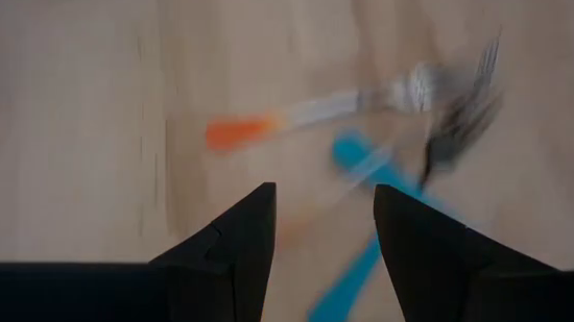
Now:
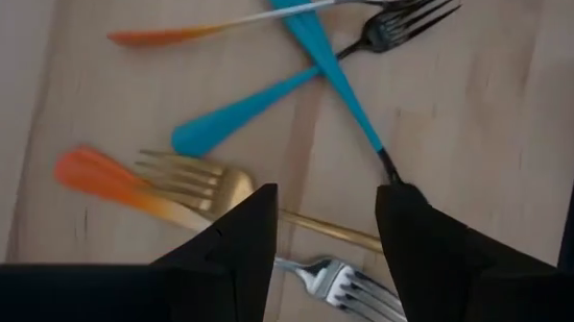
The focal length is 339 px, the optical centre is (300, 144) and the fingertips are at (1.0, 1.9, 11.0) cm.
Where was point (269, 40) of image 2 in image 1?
[354, 201]
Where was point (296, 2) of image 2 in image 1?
[360, 157]
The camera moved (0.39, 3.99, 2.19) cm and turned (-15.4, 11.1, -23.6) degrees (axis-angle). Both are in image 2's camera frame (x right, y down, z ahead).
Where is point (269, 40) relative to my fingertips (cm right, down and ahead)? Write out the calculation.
Match in image 1: (354, 201)
Lens distortion: small
Corrected for the turn = (354, 201) rotated by (15.4, -11.1, 23.6) degrees = (281, 115)
Parallax in y = 115 - 40 = 75 px
Pixels from centre = 115 - 144 = -29 px
Depth = (focal length * move down - pixels from centre * move ahead) / parallax = (339 * 3.99 - (-29) * 2.19) / 75 = (1352.61 - (-63.51)) / 75 = 1416.12 / 75 = 18.9 cm
Right of the camera = (x - centre x) * depth / focal length = (269 - 300) * 18.9 / 339 = -1.7 cm
Down from the camera = (y - centre y) * depth / focal length = (40 - 144) * 18.9 / 339 = -5.8 cm
From the fingertips = (right, down, depth) - fingertips = (-1.7, -5.8, 18.9) - (1.0, 1.9, 11.0) = (-2.7, -7.7, 7.9) cm
Would closing now pinch that exact spot? no
